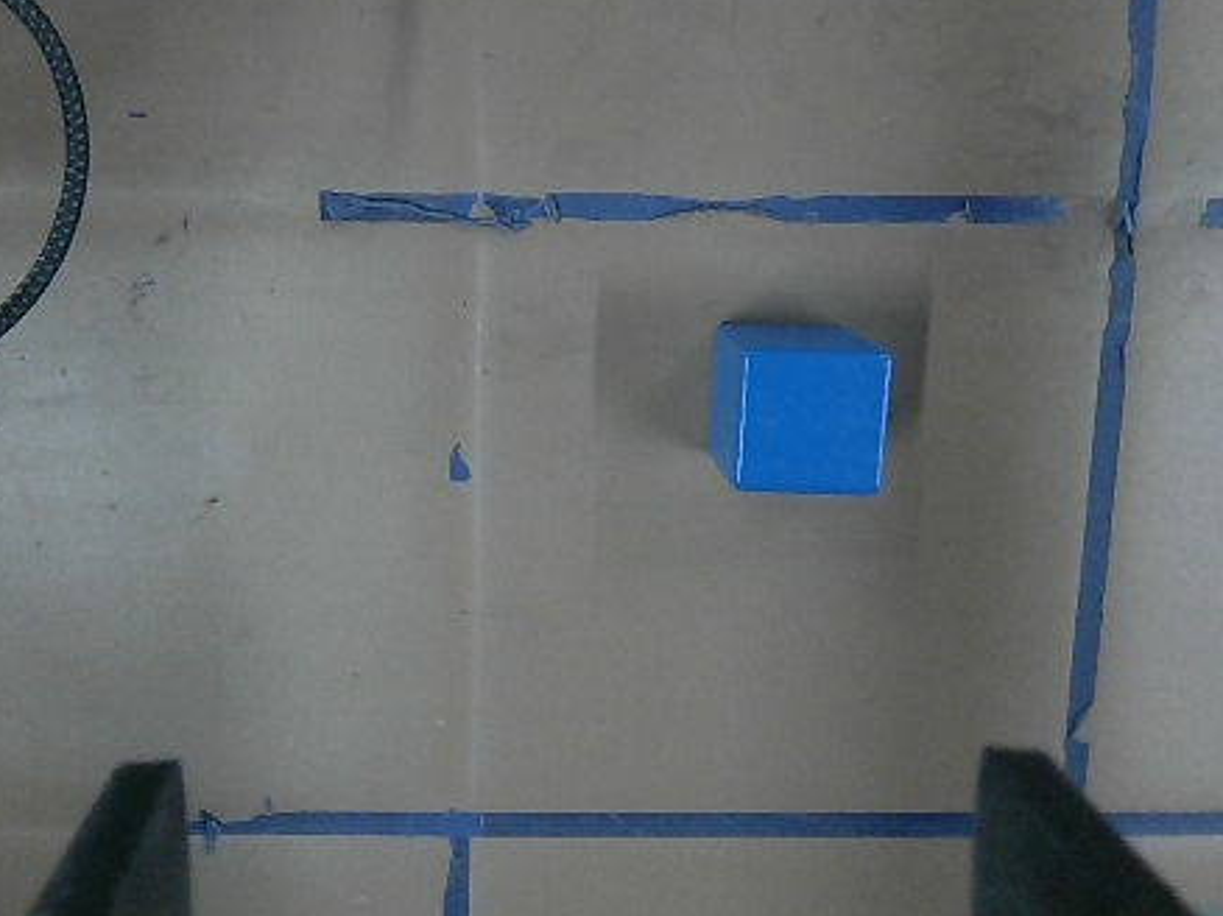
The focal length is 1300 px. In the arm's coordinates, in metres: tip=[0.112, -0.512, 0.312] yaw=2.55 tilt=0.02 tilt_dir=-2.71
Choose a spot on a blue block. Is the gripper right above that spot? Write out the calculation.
Blue block: pixel (797, 389)
Spot straight below the gripper: (505, 394)
Gap right in the image ≈ 0.092 m
Gap up in the image ≈ 0.008 m
Image right, in the arm's axes = (cos(yaw), sin(yaw)) = (cos(2.55), sin(2.55)) = (-0.830, 0.558)
Image up, in the arm's axes = (-sin(yaw), cos(yaw)) = (-0.558, -0.830)
Move = gap right * image right + gap up * image up = 0.092 * (-0.830, 0.558) + 0.008 * (-0.558, -0.830) = (-0.081, 0.045) m
Goal = tip + move = (0.112, -0.512) + (-0.081, 0.045) = (0.031, -0.467) m
Distance to move = sqrt((-0.081)^2 + 0.045^2) = 0.093 m
Lined up (within 0.02 m)? 0.093 >= 0.02, so no
